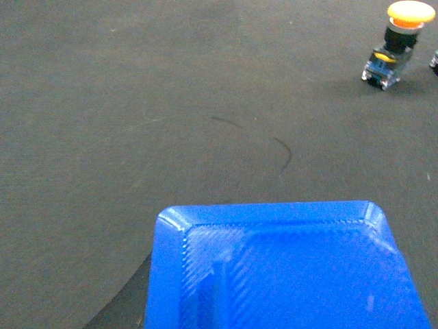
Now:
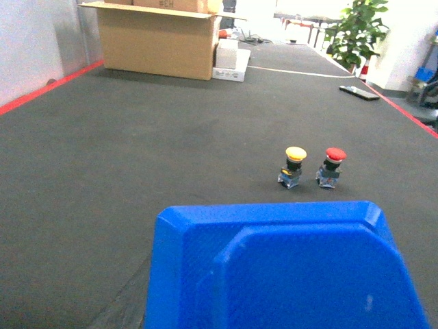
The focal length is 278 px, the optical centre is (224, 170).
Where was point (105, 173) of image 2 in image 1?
[66, 95]
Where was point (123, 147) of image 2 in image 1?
[96, 51]
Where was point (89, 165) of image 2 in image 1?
[43, 85]
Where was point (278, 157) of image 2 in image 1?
[352, 38]
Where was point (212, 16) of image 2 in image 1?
out of view
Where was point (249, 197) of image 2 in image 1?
[316, 113]
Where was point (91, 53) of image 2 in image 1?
out of view
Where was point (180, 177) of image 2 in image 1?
[189, 88]
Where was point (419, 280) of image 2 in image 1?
out of view
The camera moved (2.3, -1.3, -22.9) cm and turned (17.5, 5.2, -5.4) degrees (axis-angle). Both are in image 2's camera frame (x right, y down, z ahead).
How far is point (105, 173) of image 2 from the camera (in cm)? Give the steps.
Same point in image 1: (66, 95)
Lens distortion: small
With the camera's turn undone = (66, 95) rotated by (-17.5, -5.2, 5.4) degrees = (43, 164)
Parallax in x = 43 − 105 = -62 px
Pixels from centre = 43 − 224 = -181 px
Depth = (focal length × move right − pixels from centre × move ahead) ÷ parallax = (278 × 2.3 − (-181) × (-22.9)) ÷ (-62) = (639.4 − 4144.9) ÷ (-62) = -3505.5 ÷ (-62) = 56.5 cm
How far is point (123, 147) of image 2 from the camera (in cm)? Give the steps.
Same point in image 1: (96, 51)
Lens distortion: small
With the camera's turn undone = (96, 51) rotated by (-17.5, -5.2, 5.4) degrees = (84, 128)
Parallax in x = 84 − 123 = -39 px
Pixels from centre = 84 − 224 = -140 px
Depth = (focal length × move right − pixels from centre × move ahead) ÷ parallax = (278 × 2.3 − (-140) × (-22.9)) ÷ (-39) = (639.4 − 3206) ÷ (-39) = -2566.6 ÷ (-39) = 65.8 cm
